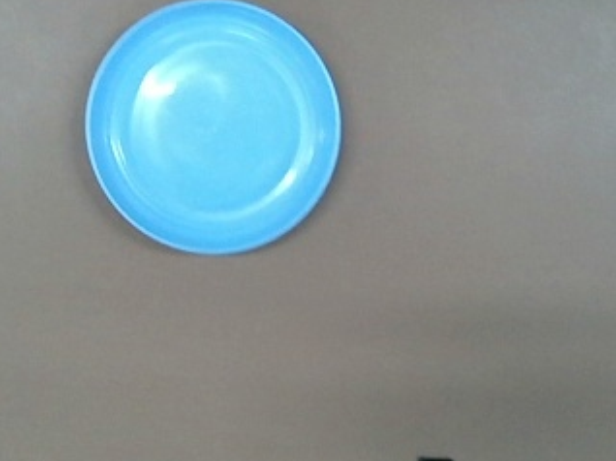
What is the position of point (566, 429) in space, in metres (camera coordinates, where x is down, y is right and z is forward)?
(0.171, 0.222, 0.671)

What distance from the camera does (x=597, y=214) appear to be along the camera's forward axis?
65.1 cm

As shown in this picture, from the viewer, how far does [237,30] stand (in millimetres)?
588

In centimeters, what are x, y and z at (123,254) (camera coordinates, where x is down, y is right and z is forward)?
(2.0, -15.2, 60.7)

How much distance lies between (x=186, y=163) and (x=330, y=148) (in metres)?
0.116

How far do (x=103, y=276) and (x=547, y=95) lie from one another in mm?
396

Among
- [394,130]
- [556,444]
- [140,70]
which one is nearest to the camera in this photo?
[140,70]

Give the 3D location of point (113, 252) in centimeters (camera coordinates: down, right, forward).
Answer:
(1.8, -16.0, 60.6)

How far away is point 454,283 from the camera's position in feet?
2.110

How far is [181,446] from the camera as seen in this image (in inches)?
24.92

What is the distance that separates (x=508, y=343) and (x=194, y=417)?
273mm

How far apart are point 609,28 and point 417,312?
285 millimetres

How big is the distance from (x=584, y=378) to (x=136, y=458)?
38.8cm

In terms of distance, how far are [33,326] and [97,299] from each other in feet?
0.188

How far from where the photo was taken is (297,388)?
0.638 meters

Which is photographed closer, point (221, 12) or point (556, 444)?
point (221, 12)

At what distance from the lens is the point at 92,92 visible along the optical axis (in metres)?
0.570

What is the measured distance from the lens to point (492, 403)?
66.0cm

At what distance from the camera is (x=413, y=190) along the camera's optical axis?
0.629 metres

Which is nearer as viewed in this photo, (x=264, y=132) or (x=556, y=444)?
(x=264, y=132)

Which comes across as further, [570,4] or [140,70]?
[570,4]

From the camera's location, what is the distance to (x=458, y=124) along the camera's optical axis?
627mm

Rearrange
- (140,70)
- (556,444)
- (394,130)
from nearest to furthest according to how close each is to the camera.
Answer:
(140,70) → (394,130) → (556,444)
